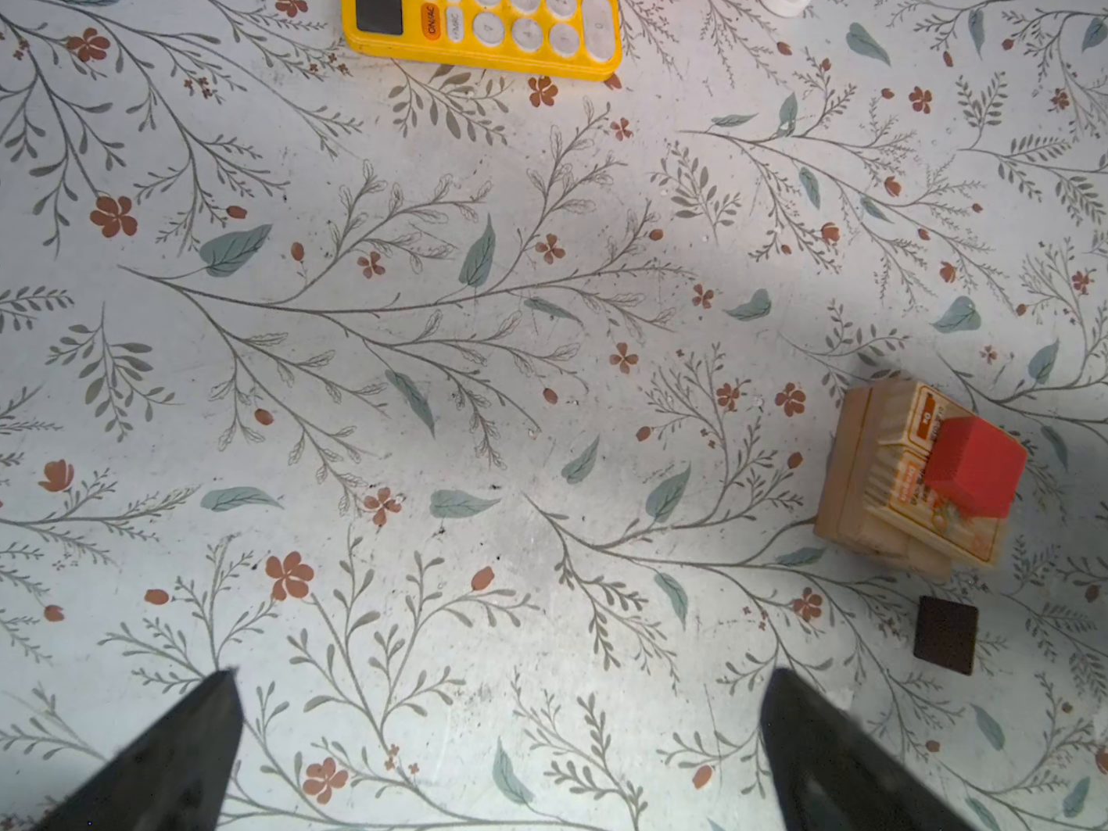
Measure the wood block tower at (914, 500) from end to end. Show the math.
True size: about 7.5 cm
Opposite edges: (897, 564), (944, 396)
Size in pixels = sqrt((944 - 897)^2 + (564 - 396)^2) = 174 px
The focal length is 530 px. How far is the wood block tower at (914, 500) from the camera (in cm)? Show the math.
Depth = focal length * true size / size in pixels = 530 * 7.5 / 174 = 22.8 cm
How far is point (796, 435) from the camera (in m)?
0.273
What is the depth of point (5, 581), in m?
0.205
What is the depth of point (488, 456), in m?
0.244
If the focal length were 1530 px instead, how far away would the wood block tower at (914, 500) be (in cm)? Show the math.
Depth = focal length * true size / size in pixels = 1530 * 7.5 / 174 = 65.9 cm
